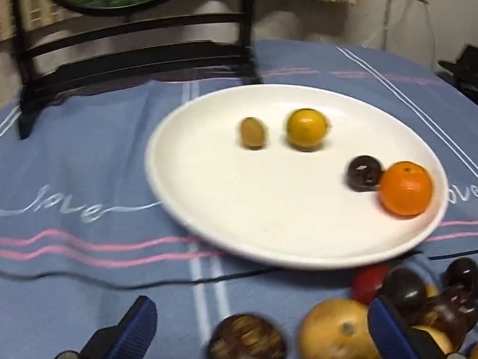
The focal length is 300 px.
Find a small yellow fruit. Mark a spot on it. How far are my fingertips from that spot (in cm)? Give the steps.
Where the fingertips would meet: at (260, 294), depth ≈ 13.1 cm
Small yellow fruit: at (305, 127), depth ≈ 26.3 cm
Forward = object depth - fingertip depth = 26.3 - 13.1 = 13.2 cm
Right of the fingertips ≈ 4.1 cm
Down from the fingertips ≈ -11.5 cm
Distance = sqrt(forward^2 + right^2 + down^2) = sqrt(13.2^2 + 4.1^2 + (-11.5)^2) = 18.0 cm
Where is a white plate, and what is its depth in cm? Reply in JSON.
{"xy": [278, 205], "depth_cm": 22.9}
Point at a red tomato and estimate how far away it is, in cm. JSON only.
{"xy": [368, 280], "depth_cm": 16.2}
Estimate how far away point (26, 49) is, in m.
0.28
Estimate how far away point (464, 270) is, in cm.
16.5
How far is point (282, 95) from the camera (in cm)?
32.9
